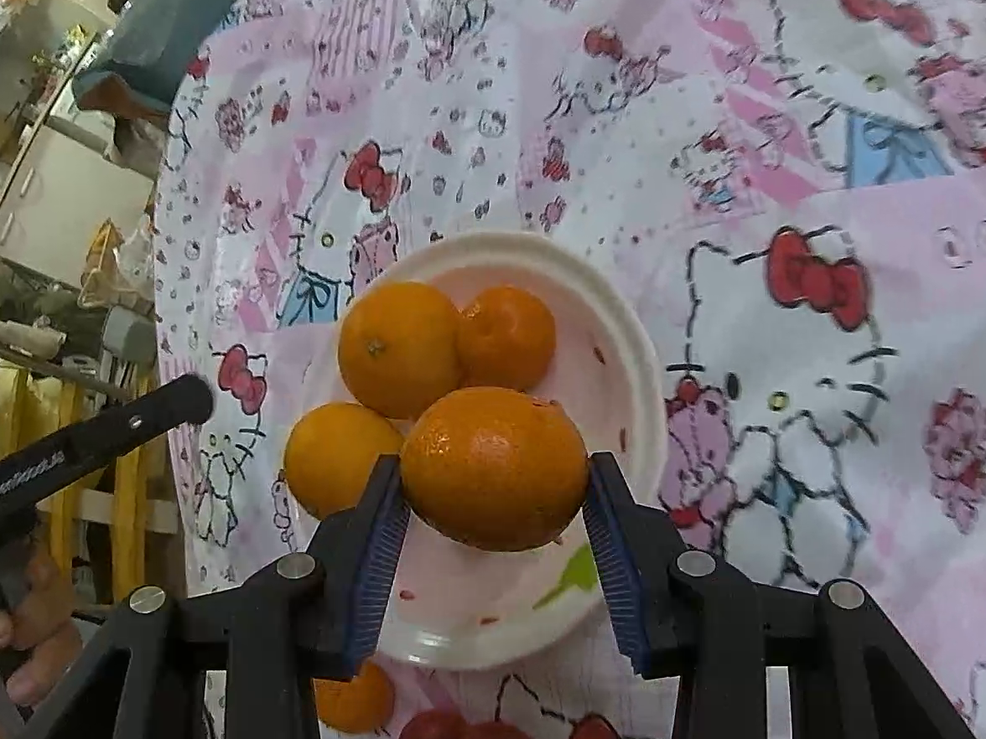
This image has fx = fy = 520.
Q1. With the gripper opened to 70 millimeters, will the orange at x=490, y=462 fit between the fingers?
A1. yes

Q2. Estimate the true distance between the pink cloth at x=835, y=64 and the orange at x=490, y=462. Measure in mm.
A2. Straight line: 229 millimeters.

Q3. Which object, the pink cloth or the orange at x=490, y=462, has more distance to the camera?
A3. The pink cloth, I'd say.

